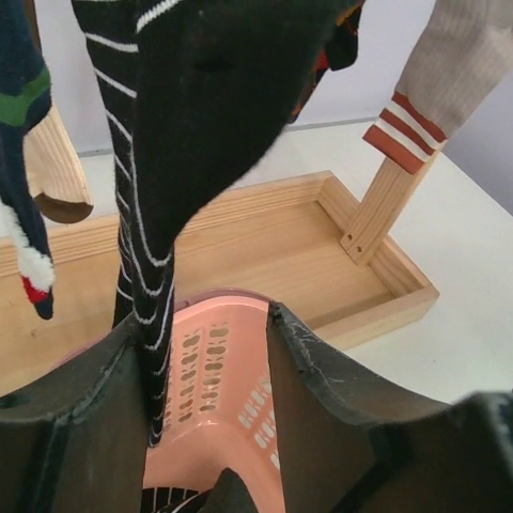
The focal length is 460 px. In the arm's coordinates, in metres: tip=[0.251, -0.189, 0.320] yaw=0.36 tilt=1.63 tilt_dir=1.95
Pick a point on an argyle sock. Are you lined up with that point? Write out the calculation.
Argyle sock: at (203, 63)
Spot straight below the gripper: below the picture
Gap right in the picture ≈ -0.014 m
Gap up in the picture ≈ -0.010 m, after correcting for the viewing angle (in raw pixels, the point is above the landing spot)
Picture right, in the arm's axes = (cos(yaw), sin(yaw)) = (cos(0.36), sin(0.36)) = (0.936, 0.352)
Picture up, in the arm's axes = (-sin(yaw), cos(yaw)) = (-0.352, 0.936)
Move = gap right * picture right + gap up * picture up = -0.014 * (0.936, 0.352) + (-0.010) * (-0.352, 0.936) = (-0.010, -0.014) m
New position = tip + move = (0.251, -0.189) + (-0.010, -0.014) = (0.241, -0.203) m
Distance to move = sqrt((-0.010)^2 + (-0.014)^2) = 0.017 m
Lined up (within 0.02 m)? 0.017 < 0.02, so yes
